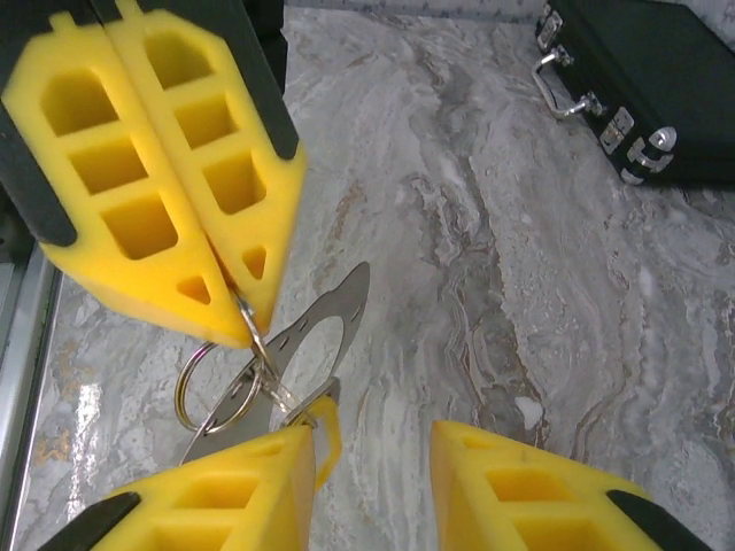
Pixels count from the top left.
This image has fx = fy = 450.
Question: Checking: how far is point (232, 191) from my camera right now? [cm]
Answer: 9.4 cm.

Question: Distance of point (384, 250) from the lens? [cm]
Answer: 35.3 cm.

Question: What's the range from the camera to point (663, 276)? [cm]
Answer: 39.0 cm.

Question: depth from camera for point (609, 348)
[cm]
Answer: 33.6 cm.

Question: Point (663, 276) is how far from point (240, 449)? [cm]
Answer: 42.0 cm.

